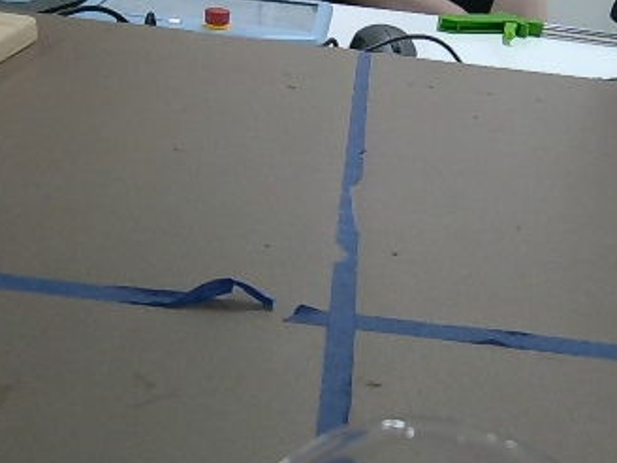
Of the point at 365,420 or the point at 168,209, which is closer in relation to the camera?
the point at 365,420

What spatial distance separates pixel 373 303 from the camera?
13.25 inches

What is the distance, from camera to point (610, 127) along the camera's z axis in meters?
0.570

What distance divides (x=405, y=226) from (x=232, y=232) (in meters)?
0.081

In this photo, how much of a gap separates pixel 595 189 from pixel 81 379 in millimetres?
302

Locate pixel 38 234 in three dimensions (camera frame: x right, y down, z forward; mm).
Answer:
(-110, 1, 361)

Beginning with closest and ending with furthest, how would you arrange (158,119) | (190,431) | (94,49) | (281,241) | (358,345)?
(190,431) < (358,345) < (281,241) < (158,119) < (94,49)

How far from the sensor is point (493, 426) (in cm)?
27.7

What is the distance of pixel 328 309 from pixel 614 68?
0.921 metres

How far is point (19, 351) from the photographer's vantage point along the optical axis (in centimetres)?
28.9

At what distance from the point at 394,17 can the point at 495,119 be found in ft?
2.524

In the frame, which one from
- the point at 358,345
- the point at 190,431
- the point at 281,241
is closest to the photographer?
the point at 190,431

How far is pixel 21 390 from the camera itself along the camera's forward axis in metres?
0.271

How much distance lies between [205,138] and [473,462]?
287mm

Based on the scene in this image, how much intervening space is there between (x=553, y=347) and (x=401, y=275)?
0.069 meters

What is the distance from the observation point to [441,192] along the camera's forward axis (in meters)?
0.443

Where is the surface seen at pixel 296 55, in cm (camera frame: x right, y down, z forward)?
(-0.9, -13.3, 64.9)

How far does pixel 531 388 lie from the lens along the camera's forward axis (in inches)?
11.67

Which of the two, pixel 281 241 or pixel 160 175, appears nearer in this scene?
pixel 281 241

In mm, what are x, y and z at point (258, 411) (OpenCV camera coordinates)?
(-15, 55, 273)

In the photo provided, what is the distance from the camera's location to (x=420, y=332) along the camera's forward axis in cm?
32.2

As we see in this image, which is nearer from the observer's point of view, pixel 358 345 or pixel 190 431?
pixel 190 431

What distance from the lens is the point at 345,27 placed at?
1.186m
